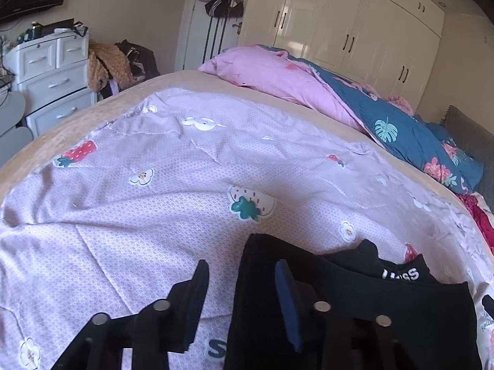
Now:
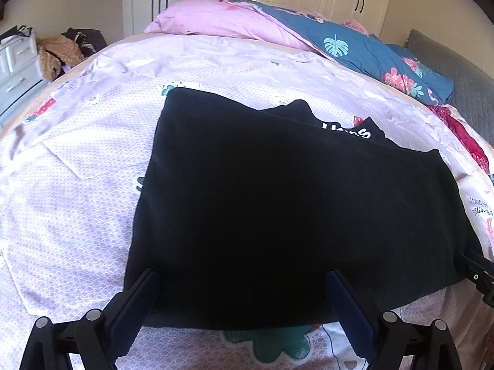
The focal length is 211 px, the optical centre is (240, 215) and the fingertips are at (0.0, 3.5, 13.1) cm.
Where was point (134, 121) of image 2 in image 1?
[198, 244]
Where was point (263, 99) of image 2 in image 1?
[332, 227]
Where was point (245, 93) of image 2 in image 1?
[317, 218]
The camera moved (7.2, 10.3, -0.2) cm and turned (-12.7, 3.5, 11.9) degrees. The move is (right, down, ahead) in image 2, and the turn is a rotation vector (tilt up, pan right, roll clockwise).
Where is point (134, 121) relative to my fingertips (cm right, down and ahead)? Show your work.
Same point in image 1: (198, 244)
Lens distortion: too large to triangulate
Depth ≈ 20.4 cm
Right of the camera ≈ -12.4 cm
Down from the camera ≈ -11.0 cm
Offset = (right, down, depth) − fingertips = (-12.4, -11.0, 20.4) − (0.0, 3.5, 13.1) = (-12.4, -14.5, 7.3) cm
Between the fingers? no
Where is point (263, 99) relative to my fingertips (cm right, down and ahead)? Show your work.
Same point in image 1: (332, 227)
Lens distortion: too large to triangulate
Depth ≈ 27.4 cm
Right of the camera ≈ 3.3 cm
Down from the camera ≈ -17.0 cm
Offset = (right, down, depth) − fingertips = (3.3, -17.0, 27.4) − (0.0, 3.5, 13.1) = (3.3, -20.5, 14.3) cm
Between the fingers? no
